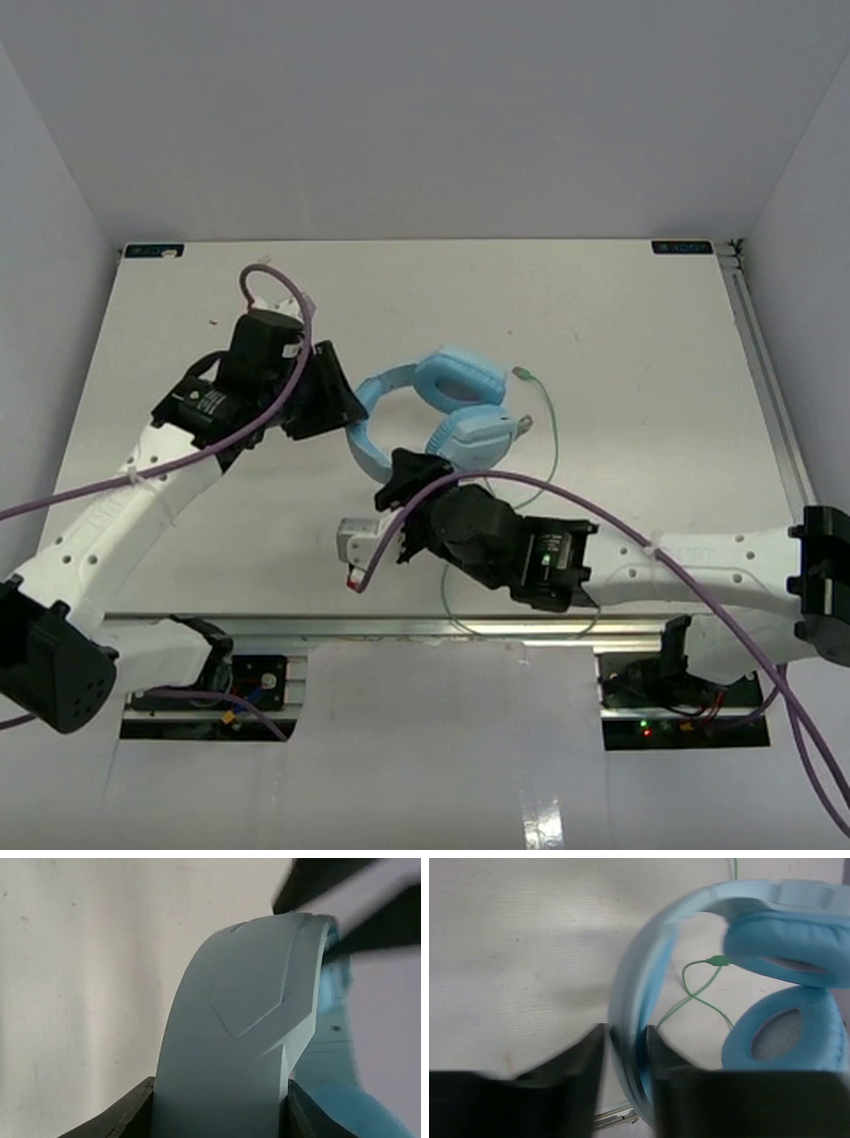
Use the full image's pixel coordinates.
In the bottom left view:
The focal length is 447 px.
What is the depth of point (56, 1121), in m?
0.328
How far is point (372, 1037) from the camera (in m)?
0.691
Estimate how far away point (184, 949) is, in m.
0.460
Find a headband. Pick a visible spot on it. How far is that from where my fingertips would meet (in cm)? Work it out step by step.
Where the fingertips would meet: pixel (220, 1087), depth: about 14.9 cm
Headband: pixel (233, 1054), depth: about 12.1 cm
Forward = object depth - fingertip depth = 12.1 - 14.9 = -2.8 cm
Right of the fingertips: about 0.5 cm
Down from the fingertips: about -1.2 cm
Straight-line distance = sqrt(forward^2 + right^2 + down^2) = sqrt((-2.8)^2 + 0.5^2 + (-1.2)^2) = 3.1 cm
